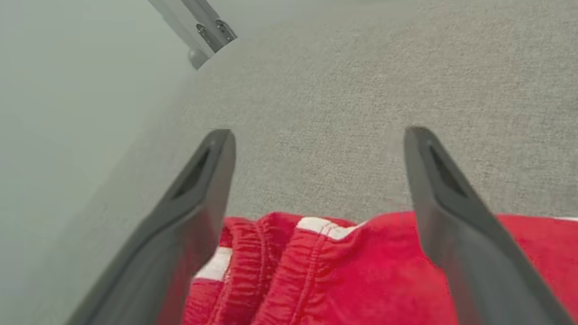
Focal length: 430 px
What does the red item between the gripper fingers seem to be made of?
It seems to be made of soft fabric with stitched seams.
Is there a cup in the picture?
No, there is no cup in view.
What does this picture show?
Two dark gripper fingers are over a red fabric item with white trim, which lies on a grey textured surface beside a pale wall, with a metallic part near the top.
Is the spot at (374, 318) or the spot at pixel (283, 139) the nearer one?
The spot at (374, 318) is nearer.
